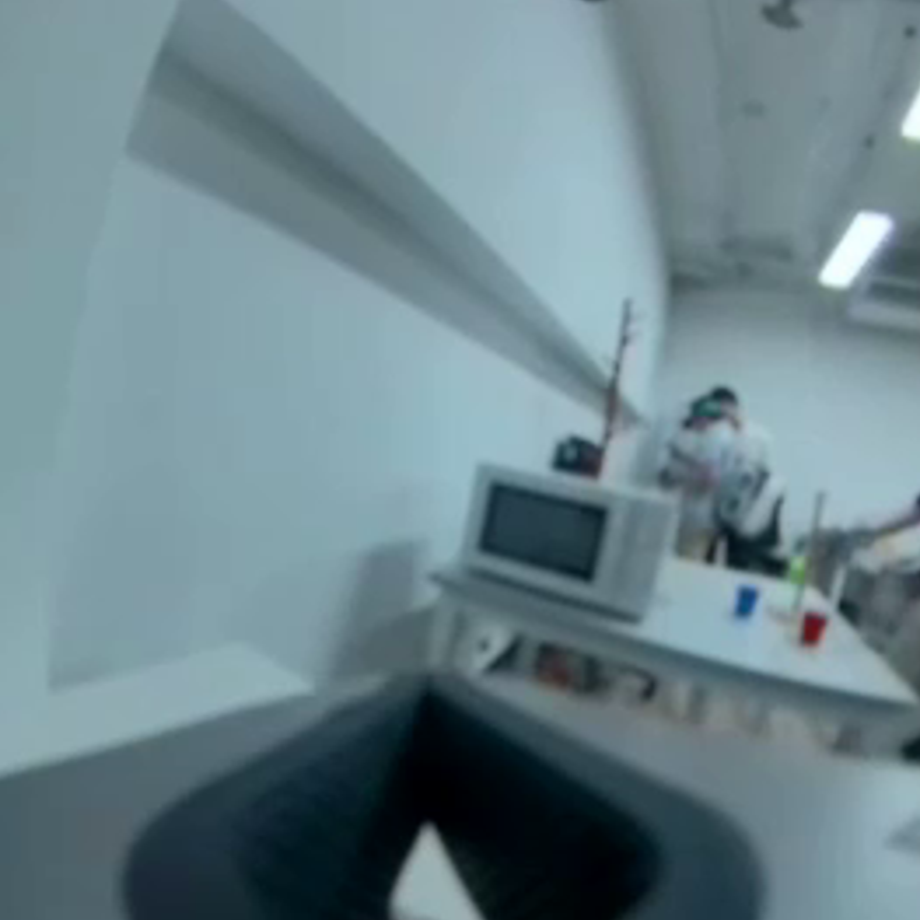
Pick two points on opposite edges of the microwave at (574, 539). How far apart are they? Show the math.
Physical size: about 40.4 cm
Opposite edges: (468, 516), (663, 559)
Size in pixels = sqrt((663 - 468)^2 + (559 - 516)^2) = 200 px
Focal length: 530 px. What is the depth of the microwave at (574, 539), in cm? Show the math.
Distance from the camera = focal length * physical size / size in pixels = 530 * 40.4 / 200 = 107.1 cm
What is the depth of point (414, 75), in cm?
74.3
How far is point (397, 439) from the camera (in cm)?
117.7
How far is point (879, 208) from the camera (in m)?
3.015
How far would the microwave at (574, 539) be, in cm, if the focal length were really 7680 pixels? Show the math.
Distance from the camera = focal length * physical size / size in pixels = 7680 * 40.4 / 200 = 1551.4 cm
